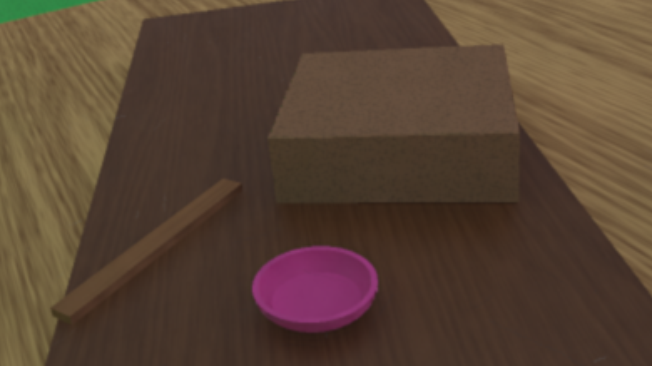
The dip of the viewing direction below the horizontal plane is 30°.
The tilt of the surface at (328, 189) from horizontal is 90°.
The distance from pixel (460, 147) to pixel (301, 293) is 10.6 cm.
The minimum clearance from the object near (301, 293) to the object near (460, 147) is 5.5 cm.
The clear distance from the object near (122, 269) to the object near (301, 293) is 6.2 cm.
